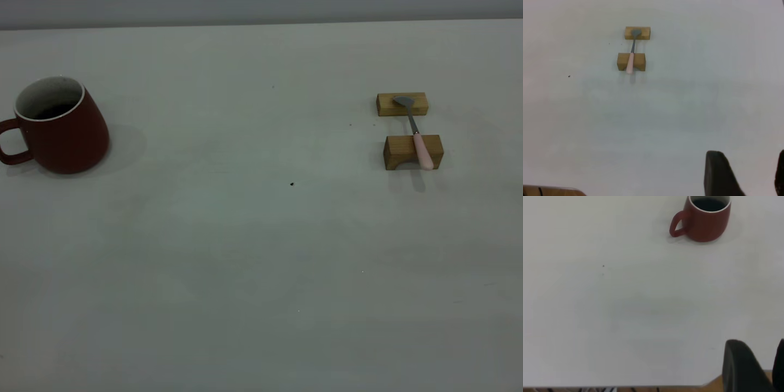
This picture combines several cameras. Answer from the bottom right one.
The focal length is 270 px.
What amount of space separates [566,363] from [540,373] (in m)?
0.04

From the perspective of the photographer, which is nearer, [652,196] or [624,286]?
[624,286]

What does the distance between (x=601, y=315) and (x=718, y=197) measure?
1.048 feet

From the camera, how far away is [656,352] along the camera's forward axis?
471 millimetres

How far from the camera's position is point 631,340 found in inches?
18.95

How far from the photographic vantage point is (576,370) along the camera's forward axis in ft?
1.51

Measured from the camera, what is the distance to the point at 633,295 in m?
0.52

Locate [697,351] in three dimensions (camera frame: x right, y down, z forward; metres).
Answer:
(0.077, 0.100, 0.469)

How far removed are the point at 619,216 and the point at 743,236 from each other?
0.27 meters

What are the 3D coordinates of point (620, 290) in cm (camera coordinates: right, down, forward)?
(-6.4, -0.6, 52.7)

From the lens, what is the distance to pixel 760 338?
47.7cm

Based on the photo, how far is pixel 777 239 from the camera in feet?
1.88

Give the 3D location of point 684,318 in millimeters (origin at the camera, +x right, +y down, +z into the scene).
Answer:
(57, 46, 497)

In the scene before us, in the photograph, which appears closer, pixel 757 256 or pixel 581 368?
pixel 581 368

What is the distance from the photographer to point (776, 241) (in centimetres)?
57.2

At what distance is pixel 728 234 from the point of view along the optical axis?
583mm

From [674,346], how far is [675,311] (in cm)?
6.6

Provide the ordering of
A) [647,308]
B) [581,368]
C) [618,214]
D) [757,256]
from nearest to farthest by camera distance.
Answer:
[581,368], [647,308], [757,256], [618,214]

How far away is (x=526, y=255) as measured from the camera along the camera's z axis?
56.9 centimetres

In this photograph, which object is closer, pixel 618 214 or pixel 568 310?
pixel 568 310

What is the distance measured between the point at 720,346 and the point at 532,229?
1.509 feet

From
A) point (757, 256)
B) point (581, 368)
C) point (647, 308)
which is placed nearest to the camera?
point (581, 368)

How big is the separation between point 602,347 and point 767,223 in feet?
1.42
